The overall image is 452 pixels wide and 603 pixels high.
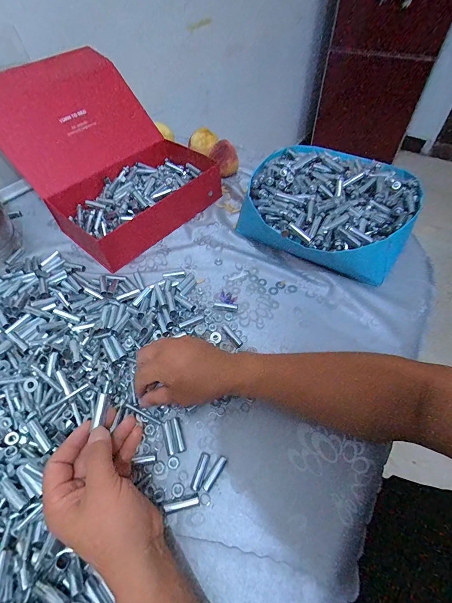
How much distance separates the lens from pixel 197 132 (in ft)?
2.247

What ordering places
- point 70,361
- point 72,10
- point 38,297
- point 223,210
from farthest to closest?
1. point 72,10
2. point 223,210
3. point 38,297
4. point 70,361

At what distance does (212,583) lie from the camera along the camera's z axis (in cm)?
28.0

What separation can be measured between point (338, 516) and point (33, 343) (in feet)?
1.438

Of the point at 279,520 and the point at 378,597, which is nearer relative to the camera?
the point at 279,520

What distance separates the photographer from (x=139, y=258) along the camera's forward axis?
0.545 m

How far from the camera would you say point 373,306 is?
461mm

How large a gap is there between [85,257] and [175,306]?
22.7cm

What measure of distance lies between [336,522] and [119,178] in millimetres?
669

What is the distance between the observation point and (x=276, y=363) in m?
0.347

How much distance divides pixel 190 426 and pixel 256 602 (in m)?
0.173

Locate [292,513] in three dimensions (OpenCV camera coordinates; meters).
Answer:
(0.072, 0.229, 0.312)

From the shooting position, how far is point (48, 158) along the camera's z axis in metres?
0.551

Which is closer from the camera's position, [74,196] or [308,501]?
[308,501]

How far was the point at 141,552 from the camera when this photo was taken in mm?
231

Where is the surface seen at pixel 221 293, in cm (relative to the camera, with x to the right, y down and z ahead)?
(-0.8, -1.3, 48.8)

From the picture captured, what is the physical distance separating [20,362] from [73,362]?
0.255 ft

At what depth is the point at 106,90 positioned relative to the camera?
0.609 meters

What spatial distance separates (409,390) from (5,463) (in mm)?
441

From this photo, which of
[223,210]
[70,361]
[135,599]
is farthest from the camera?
[223,210]

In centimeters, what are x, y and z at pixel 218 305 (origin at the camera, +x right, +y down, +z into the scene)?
(-1.3, 0.7, 47.1)

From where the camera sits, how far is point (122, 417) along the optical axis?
369 mm

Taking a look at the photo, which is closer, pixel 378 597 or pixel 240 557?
pixel 240 557
